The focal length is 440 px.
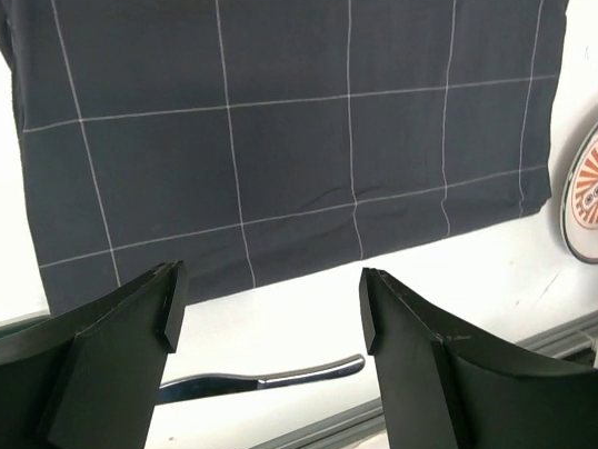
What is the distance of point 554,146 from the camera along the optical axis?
0.46 m

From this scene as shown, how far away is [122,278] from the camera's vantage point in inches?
11.97

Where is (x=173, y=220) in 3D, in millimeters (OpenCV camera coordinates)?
(-90, -3, 313)

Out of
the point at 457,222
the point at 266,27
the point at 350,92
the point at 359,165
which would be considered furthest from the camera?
the point at 457,222

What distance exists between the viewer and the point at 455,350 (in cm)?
7.9

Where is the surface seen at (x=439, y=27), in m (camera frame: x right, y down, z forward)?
(0.114, -0.160, 0.356)

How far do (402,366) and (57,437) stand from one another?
7.3 cm

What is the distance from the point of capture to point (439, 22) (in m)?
0.35

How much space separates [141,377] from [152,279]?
28mm

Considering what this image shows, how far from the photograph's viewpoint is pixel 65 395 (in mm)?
76

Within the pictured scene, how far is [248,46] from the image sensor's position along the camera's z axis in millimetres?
298

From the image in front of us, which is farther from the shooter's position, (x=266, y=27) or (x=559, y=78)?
(x=559, y=78)

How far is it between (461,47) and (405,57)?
58 millimetres

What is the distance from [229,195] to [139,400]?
223 mm

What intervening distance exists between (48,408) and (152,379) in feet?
0.18

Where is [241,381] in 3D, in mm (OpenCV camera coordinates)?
(-51, 141, 388)

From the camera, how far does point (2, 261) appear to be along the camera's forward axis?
0.909 ft

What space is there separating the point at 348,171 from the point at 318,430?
0.28m

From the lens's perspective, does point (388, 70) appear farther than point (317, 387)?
No

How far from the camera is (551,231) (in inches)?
20.04

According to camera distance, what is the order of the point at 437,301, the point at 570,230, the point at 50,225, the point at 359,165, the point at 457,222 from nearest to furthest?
1. the point at 50,225
2. the point at 359,165
3. the point at 457,222
4. the point at 437,301
5. the point at 570,230

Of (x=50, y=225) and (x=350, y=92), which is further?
(x=350, y=92)

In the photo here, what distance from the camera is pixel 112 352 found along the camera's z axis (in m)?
0.10
